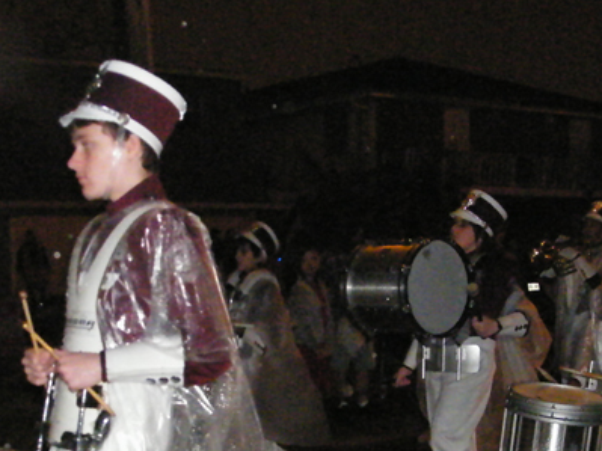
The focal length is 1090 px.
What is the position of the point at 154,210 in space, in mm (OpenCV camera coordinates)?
(-403, -40, 3036)

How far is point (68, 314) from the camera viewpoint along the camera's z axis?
312cm

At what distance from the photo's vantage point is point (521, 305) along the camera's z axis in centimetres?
634

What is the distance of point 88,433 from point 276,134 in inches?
1161

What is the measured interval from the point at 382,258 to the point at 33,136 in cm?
2256

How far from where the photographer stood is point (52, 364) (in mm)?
2850

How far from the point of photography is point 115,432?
116 inches

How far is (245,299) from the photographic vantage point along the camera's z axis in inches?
305

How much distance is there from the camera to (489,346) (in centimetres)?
608

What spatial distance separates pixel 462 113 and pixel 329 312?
20.1 m

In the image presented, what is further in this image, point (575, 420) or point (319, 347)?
point (319, 347)

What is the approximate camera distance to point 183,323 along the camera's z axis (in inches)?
118

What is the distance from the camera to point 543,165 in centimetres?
3304

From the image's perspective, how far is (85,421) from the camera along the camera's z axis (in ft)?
9.73

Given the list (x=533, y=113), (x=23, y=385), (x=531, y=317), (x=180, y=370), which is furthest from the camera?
(x=533, y=113)

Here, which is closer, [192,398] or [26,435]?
[192,398]

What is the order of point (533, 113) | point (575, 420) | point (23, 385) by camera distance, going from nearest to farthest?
point (575, 420), point (23, 385), point (533, 113)

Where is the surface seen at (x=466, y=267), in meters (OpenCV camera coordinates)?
(0.90, 0.23, 5.92)

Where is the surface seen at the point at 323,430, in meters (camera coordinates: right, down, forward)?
(0.16, 1.48, 7.81)

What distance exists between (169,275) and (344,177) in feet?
52.7

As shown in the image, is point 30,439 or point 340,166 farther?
point 340,166

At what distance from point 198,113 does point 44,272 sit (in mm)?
9169

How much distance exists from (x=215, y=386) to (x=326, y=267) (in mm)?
9832
